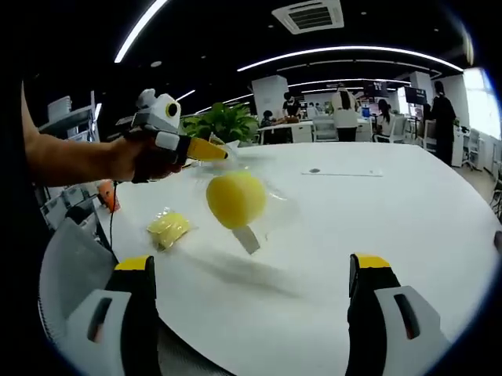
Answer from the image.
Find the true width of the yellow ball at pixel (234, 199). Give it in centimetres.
~7.3 cm
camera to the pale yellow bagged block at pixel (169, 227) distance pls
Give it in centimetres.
~32.8 cm
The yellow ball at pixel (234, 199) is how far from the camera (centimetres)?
~19.2 cm
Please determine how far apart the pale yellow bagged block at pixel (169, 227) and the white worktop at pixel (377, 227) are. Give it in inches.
~17.2 in
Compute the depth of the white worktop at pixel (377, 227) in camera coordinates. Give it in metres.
~0.244 m
